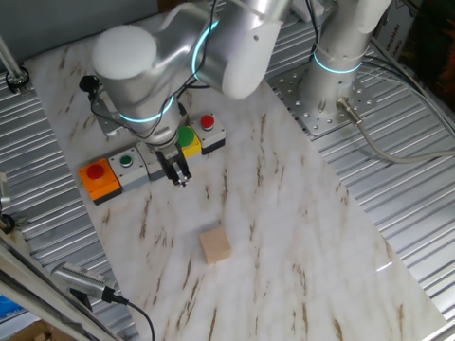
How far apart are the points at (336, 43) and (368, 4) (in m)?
0.138
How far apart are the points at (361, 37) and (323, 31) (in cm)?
9.0
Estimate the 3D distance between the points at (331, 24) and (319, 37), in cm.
6.0
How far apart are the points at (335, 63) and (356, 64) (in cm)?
6.3
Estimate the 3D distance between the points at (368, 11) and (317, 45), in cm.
18.9
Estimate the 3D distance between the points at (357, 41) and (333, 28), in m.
0.064
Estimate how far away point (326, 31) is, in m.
1.023
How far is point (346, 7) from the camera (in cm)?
92.9
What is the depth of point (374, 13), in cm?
93.3
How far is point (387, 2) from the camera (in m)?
0.935
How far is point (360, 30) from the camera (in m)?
0.973
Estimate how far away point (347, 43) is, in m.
1.007
